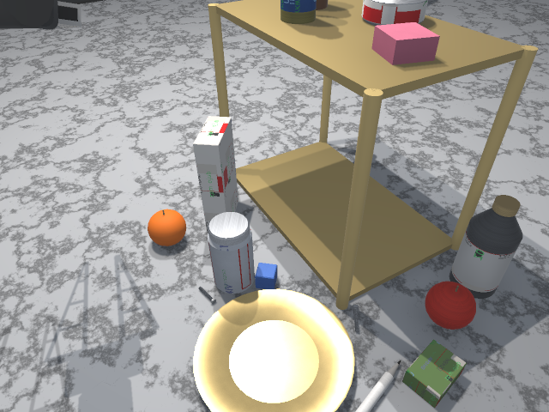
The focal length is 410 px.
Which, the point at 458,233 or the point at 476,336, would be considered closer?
the point at 476,336

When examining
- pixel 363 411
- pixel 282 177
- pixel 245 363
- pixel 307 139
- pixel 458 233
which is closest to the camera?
pixel 363 411

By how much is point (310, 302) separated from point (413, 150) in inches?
19.75

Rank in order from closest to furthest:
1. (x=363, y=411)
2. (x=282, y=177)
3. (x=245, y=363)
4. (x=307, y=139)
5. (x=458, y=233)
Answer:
(x=363, y=411)
(x=245, y=363)
(x=458, y=233)
(x=282, y=177)
(x=307, y=139)

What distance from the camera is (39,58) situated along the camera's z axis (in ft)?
4.612

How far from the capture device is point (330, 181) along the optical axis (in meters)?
0.820

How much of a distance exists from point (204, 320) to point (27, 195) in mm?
489

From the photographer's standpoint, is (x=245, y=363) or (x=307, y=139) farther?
(x=307, y=139)

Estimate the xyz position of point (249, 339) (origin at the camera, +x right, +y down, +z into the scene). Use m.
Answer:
(-0.034, 0.180, 0.556)

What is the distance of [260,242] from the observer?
70.5 centimetres

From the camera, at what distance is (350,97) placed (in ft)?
3.746

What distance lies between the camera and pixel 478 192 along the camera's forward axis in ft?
1.994

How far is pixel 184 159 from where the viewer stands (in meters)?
0.909

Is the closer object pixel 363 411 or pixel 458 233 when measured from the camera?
pixel 363 411

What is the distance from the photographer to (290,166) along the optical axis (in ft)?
2.828

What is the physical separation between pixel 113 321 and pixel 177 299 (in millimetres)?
93

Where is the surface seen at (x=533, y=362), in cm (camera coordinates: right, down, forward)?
(33.4, 20.2, 52.9)

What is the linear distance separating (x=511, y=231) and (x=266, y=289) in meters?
0.341

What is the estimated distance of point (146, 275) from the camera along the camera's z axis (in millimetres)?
650

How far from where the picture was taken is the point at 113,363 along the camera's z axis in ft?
1.757

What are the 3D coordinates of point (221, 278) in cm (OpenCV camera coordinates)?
(-7.7, 10.5, 59.7)

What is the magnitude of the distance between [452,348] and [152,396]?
0.390 m

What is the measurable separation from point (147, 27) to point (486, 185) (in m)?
1.445
